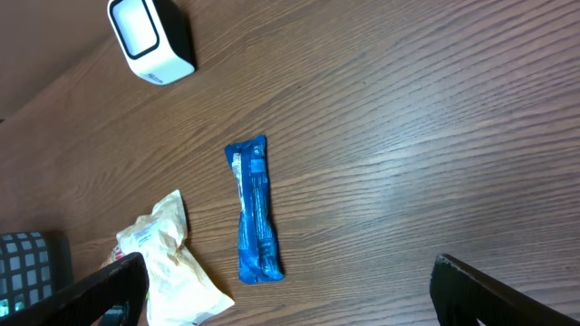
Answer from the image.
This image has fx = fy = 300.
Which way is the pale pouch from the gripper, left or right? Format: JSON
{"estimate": "left"}

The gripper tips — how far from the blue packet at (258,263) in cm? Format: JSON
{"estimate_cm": 32}

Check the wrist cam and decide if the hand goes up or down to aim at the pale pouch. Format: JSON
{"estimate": "down"}

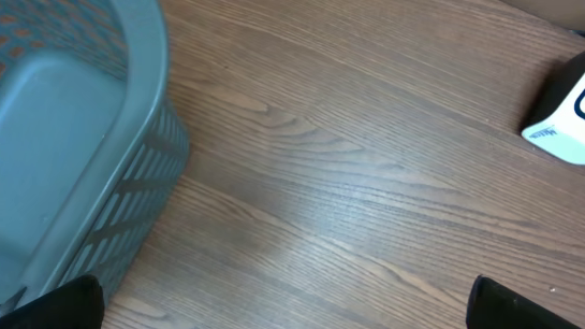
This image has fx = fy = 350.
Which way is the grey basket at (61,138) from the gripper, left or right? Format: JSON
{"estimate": "left"}

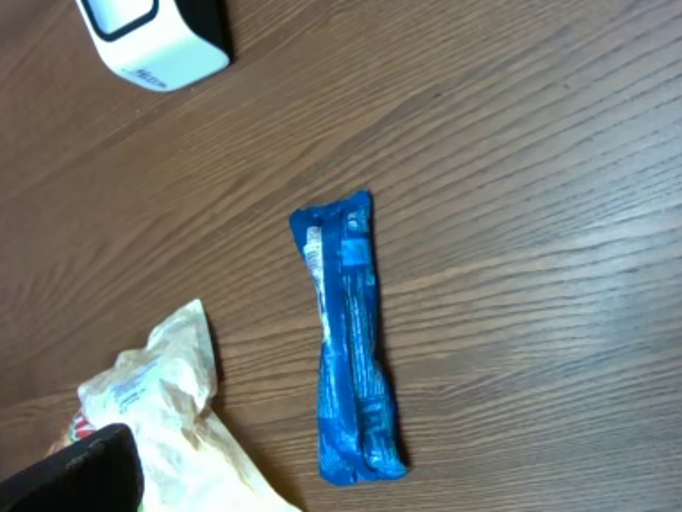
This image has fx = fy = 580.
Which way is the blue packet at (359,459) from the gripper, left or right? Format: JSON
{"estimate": "left"}

